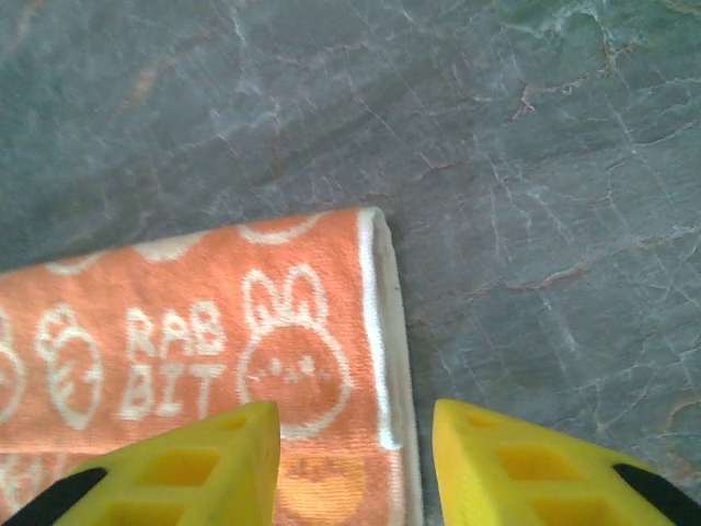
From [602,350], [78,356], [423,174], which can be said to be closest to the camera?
[602,350]

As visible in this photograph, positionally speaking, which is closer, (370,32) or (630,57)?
(630,57)

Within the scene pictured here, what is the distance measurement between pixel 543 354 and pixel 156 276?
0.164 m

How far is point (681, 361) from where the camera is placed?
0.139 meters

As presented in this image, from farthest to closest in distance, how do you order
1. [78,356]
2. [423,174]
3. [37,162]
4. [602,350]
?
[37,162], [78,356], [423,174], [602,350]

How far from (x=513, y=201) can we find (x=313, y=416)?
0.111m

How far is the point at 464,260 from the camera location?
165 millimetres

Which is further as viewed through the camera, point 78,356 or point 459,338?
point 78,356

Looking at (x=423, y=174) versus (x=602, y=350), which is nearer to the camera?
(x=602, y=350)

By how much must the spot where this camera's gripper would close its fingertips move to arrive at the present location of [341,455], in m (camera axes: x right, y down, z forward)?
(-0.006, 0.038, 0.067)

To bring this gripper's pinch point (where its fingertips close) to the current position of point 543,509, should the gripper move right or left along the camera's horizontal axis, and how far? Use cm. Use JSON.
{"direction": "right", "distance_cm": 2.6}

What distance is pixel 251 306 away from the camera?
0.173 m

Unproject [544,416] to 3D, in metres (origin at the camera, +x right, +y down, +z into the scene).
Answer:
(0.067, 0.056, 0.150)

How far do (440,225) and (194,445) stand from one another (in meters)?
0.123

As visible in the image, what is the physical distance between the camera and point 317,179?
0.618 ft

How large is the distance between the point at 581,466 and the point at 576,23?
16.1 cm

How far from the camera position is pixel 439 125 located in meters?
0.173

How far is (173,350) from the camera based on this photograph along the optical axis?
0.186 meters

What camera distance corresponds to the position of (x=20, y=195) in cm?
25.0

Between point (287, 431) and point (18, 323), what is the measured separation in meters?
0.156

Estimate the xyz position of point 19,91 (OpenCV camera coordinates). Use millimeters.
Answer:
(-205, -103, 259)

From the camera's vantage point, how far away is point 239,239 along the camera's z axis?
0.578 ft

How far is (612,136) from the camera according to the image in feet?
0.499

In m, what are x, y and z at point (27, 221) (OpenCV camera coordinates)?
(-0.190, -0.022, 0.246)

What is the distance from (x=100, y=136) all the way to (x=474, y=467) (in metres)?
0.252

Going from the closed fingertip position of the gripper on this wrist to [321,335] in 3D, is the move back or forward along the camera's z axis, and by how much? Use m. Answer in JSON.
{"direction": "forward", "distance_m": 0.069}

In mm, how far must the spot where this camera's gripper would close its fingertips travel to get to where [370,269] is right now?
70
